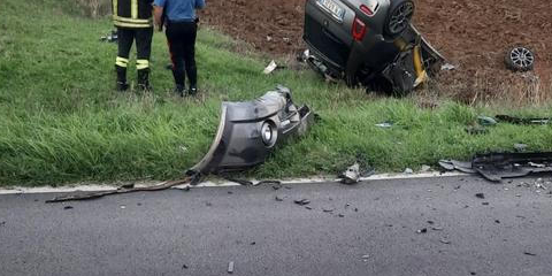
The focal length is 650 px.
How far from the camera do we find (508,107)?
741 centimetres

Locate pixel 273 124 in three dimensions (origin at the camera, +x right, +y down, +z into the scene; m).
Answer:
(-0.02, -0.11, 5.47)

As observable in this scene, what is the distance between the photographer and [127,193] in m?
4.91

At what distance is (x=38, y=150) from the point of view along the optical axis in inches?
208

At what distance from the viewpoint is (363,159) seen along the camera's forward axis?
217 inches

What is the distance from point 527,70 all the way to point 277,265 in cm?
731

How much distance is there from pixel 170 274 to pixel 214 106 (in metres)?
2.95

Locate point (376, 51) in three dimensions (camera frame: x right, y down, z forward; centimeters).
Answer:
(114, -98, 732)

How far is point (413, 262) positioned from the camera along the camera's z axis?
12.9 ft

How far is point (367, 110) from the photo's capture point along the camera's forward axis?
674cm

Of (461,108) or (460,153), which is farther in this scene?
(461,108)

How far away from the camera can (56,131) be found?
5561 mm

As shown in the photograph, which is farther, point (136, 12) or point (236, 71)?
point (236, 71)

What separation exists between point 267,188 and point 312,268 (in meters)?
1.27

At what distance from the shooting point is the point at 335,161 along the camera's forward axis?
5.42 m

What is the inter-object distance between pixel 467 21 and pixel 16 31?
28.7 feet

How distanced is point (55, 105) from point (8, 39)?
3.30 m

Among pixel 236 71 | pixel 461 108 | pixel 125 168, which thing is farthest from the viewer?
pixel 236 71

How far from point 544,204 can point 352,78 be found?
11.7ft

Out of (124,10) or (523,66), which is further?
(523,66)

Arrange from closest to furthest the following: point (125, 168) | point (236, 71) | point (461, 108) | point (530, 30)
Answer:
point (125, 168)
point (461, 108)
point (236, 71)
point (530, 30)

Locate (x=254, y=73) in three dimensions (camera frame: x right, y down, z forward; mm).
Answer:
(-294, -910, 9173)

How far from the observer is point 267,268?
152 inches
